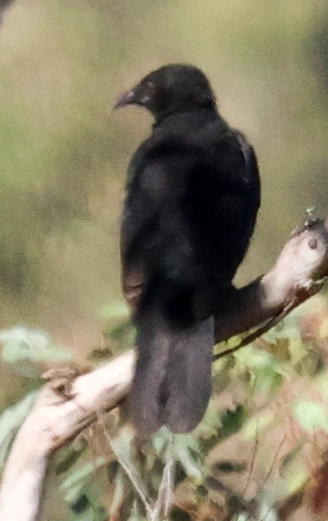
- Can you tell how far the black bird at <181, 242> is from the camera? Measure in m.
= 1.32
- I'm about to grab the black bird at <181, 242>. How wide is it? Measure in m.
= 0.13
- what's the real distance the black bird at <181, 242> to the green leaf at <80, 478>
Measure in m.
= 0.31
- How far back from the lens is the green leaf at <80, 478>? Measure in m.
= 1.44
